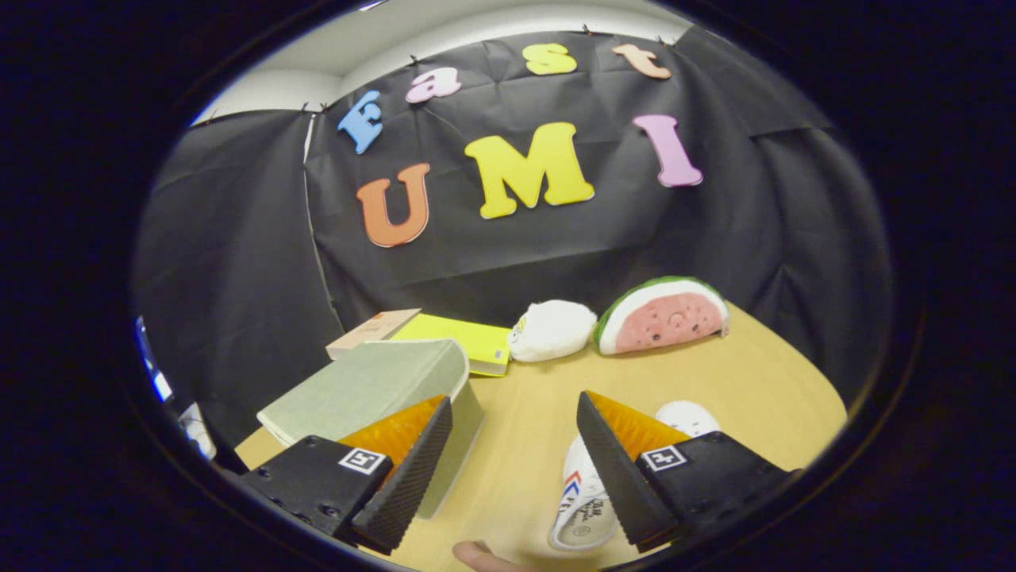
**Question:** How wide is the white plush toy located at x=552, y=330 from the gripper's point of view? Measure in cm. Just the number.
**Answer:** 18.2

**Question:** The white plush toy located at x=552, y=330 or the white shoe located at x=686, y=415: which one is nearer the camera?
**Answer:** white shoe

